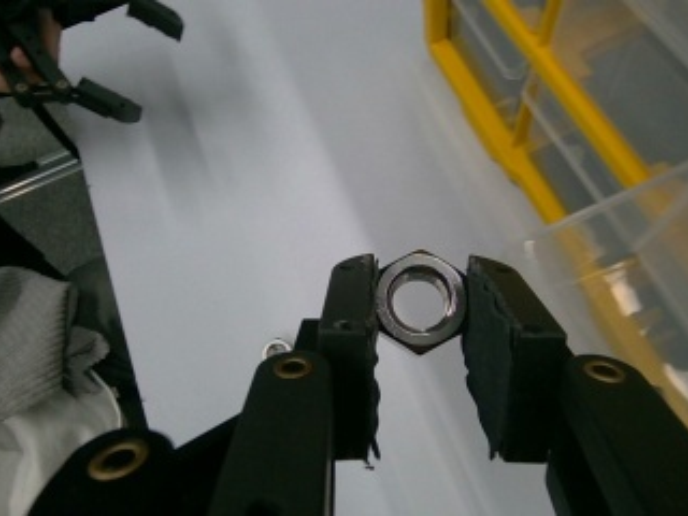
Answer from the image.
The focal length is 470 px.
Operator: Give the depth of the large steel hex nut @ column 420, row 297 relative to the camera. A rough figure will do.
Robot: 33 centimeters.
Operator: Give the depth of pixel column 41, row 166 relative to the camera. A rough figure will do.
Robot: 131 centimeters.
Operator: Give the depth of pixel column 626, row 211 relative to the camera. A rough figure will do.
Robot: 15 centimeters.
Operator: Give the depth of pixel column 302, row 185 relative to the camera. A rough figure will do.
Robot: 39 centimeters.
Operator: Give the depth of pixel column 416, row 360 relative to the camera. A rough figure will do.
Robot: 32 centimeters.
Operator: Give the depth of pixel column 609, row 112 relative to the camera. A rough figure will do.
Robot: 22 centimeters.
